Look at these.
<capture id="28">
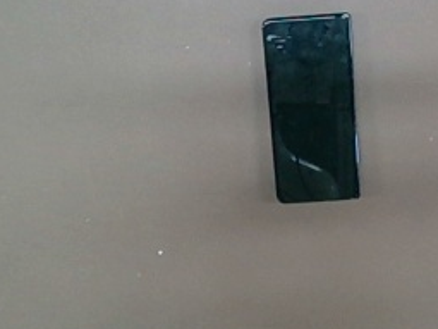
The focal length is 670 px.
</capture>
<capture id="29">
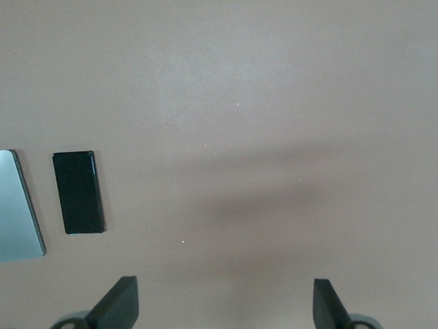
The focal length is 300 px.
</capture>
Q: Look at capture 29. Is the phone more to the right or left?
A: left
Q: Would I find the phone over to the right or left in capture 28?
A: right
